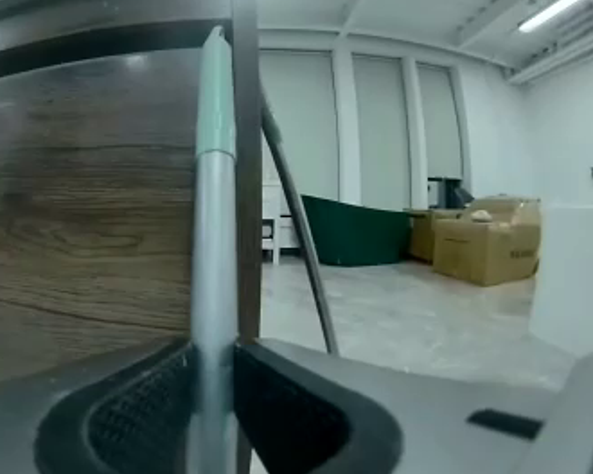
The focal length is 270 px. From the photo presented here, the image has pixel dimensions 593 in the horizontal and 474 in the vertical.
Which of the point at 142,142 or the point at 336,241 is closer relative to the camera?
the point at 142,142

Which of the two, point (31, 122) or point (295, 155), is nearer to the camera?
point (31, 122)

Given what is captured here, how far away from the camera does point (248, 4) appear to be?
0.544ft

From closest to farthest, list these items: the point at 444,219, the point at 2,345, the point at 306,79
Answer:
the point at 2,345, the point at 444,219, the point at 306,79

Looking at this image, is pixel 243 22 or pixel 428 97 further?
pixel 428 97

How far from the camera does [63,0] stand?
0.118 m

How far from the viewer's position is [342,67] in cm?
315.0

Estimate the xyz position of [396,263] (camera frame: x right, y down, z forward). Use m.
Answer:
(1.058, 0.282, 2.980)

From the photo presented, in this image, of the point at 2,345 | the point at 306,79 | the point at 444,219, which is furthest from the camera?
the point at 306,79

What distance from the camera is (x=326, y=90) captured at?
3234 millimetres

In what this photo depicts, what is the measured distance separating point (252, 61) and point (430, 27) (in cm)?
433.9

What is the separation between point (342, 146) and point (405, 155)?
941 millimetres

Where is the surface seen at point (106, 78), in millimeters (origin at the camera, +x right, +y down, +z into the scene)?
(-134, -118, 145)

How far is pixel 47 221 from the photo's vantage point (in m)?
0.145

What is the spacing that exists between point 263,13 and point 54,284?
3687 mm

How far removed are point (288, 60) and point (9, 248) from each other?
3691 mm

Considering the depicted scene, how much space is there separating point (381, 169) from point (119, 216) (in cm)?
367.3

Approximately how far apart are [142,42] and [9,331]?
0.252 meters

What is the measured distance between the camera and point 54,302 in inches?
6.01

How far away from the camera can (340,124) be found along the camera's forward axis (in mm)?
3251

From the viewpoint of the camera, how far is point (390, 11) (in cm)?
275.3

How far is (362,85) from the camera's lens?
10.900 ft

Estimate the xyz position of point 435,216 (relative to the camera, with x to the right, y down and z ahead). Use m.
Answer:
(1.396, -0.178, 2.738)
